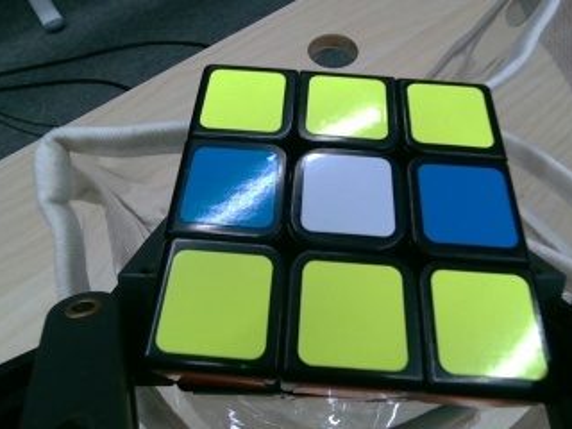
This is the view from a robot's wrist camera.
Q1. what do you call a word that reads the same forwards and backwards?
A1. it's called a palindrome, like "level".

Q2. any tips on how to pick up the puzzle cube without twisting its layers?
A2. grip it evenly on opposite sides

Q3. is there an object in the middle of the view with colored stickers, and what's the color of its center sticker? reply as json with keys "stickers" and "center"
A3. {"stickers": true, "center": "white"}

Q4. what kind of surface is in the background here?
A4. it's a light wood-look tabletop with a round hole in it.

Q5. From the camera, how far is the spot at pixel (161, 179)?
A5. 317 mm

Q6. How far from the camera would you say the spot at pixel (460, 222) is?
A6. 73 mm

